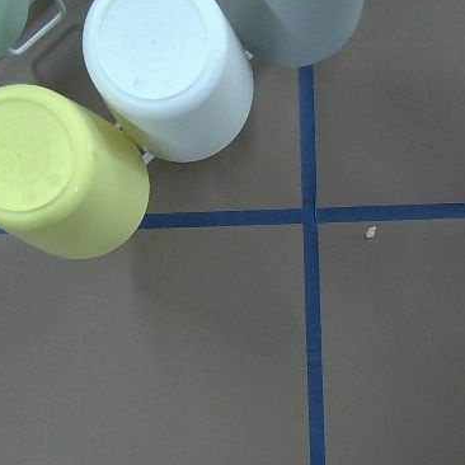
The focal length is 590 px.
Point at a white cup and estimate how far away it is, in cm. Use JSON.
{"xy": [164, 55], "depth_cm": 23.0}
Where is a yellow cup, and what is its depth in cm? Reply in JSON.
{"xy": [42, 167], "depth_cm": 23.0}
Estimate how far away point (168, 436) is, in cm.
38.8
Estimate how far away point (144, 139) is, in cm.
27.3
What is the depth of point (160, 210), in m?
0.386
